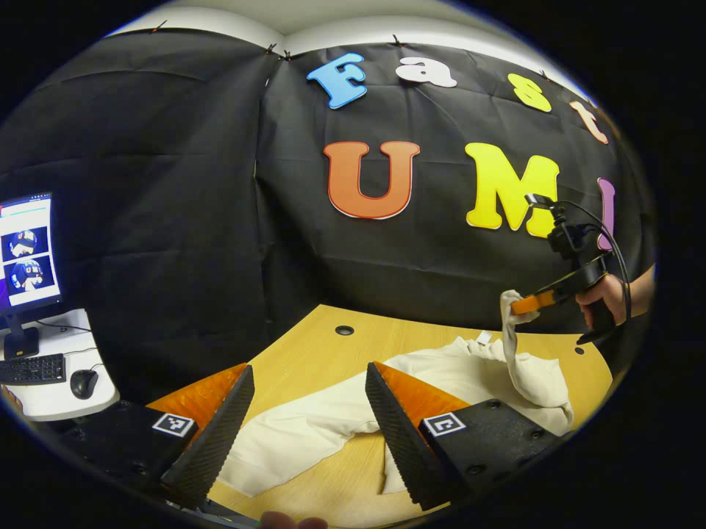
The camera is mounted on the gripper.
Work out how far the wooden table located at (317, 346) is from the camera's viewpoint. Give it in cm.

50.9 centimetres.

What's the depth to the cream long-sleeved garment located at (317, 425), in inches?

The cream long-sleeved garment located at (317, 425) sits about 10.4 inches away.

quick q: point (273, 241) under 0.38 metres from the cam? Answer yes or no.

No.

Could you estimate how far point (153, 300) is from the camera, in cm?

Roughly 51.7 centimetres.

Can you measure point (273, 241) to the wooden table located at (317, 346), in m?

That's roughly 0.481 metres.

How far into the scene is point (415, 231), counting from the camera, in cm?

I'd estimate 69.1 centimetres.

